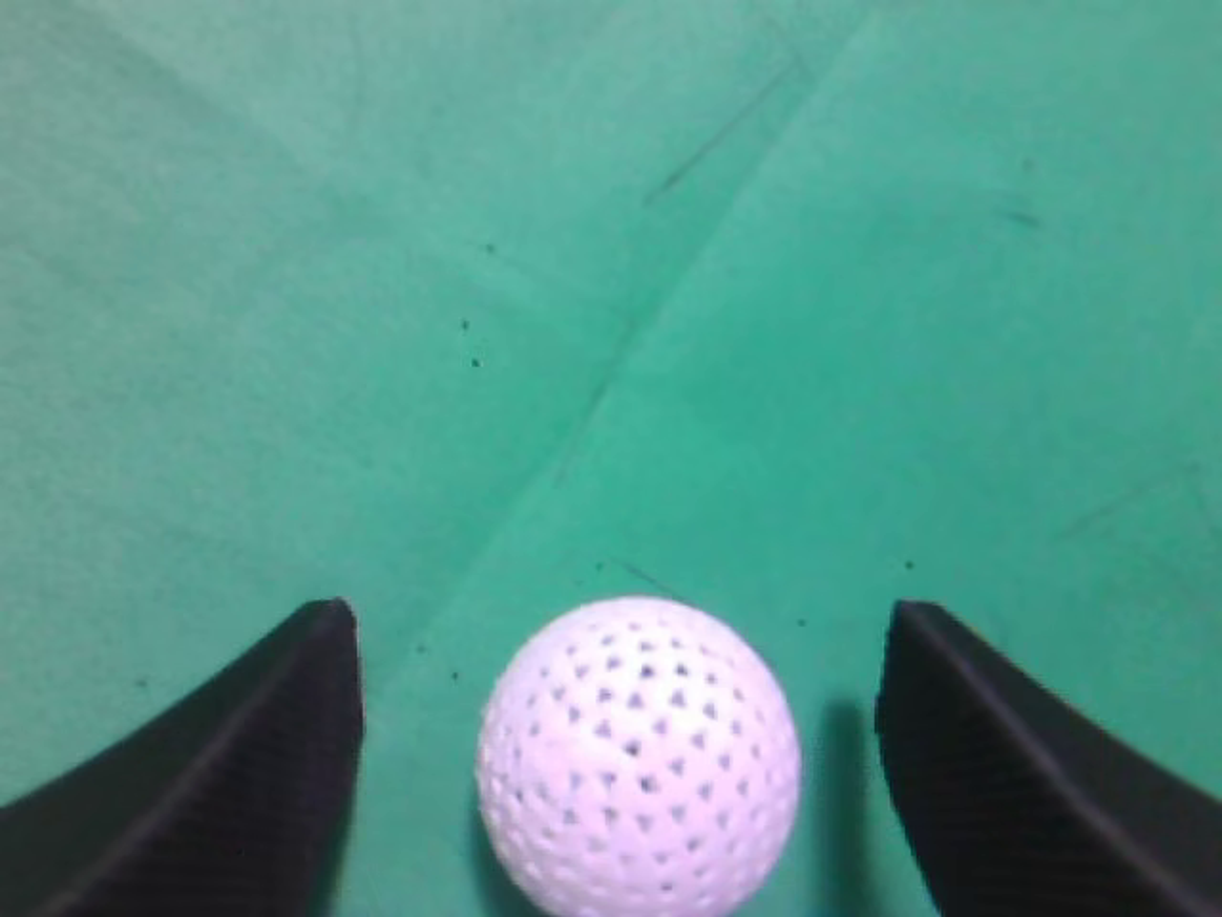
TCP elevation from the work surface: 0.019 metres
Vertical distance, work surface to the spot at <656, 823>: 0.038 metres
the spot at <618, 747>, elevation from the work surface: 0.037 metres
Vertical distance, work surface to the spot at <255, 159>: 0.000 metres
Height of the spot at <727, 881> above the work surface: 0.036 metres
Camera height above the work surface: 0.136 metres
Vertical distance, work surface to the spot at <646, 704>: 0.035 metres
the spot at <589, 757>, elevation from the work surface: 0.036 metres
